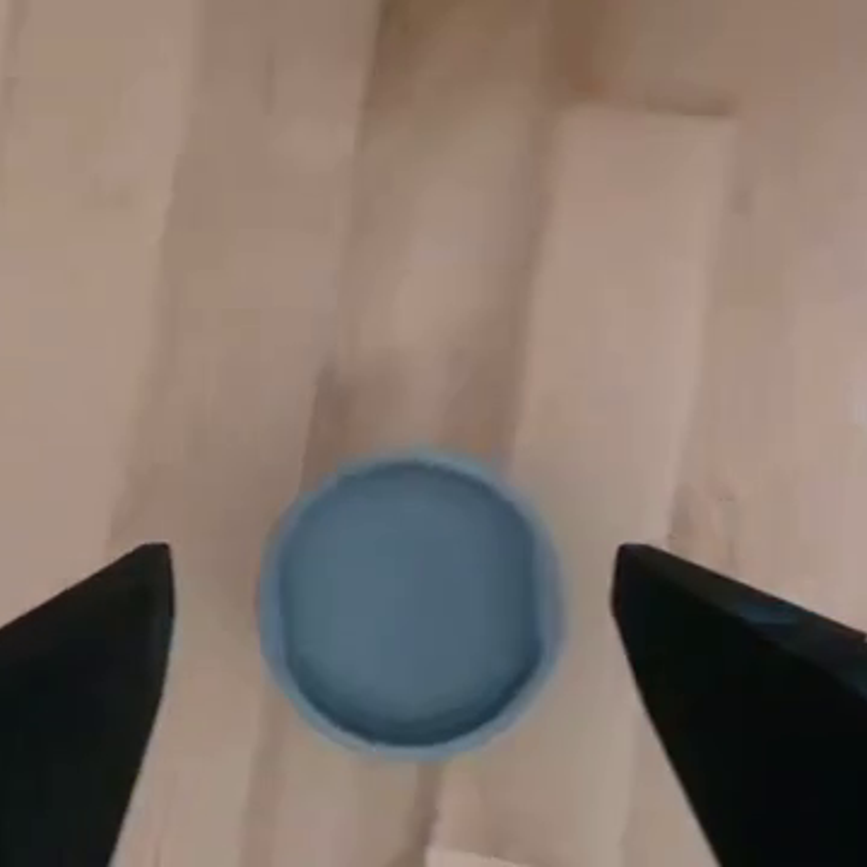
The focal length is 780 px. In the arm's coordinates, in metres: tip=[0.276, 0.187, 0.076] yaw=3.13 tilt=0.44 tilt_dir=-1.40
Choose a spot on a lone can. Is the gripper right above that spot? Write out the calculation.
Lone can: at (408, 598)
Where the gripper would land: (405, 549)
Offset right in the picture ≈ 0.000 m
Offset up in the picture ≈ -0.010 m
Picture right, in the arm's axes = (cos(yaw), sin(yaw)) = (cos(3.13), sin(3.13)) = (-1.000, 0.012)
Picture up, in the arm's axes = (-sin(yaw), cos(yaw)) = (-0.012, -1.000)
Move = offset right * picture right + offset up * picture up = 0.000 * (-1.000, 0.012) + (-0.010) * (-0.012, -1.000) = (0.000, 0.010) m
Target = tip + move = (0.276, 0.187) + (0.000, 0.010) = (0.276, 0.197) m
Length of the move = sqrt(0.000^2 + 0.010^2) = 0.010 m
Lined up (within 0.02 m)? 0.010 < 0.02, so yes
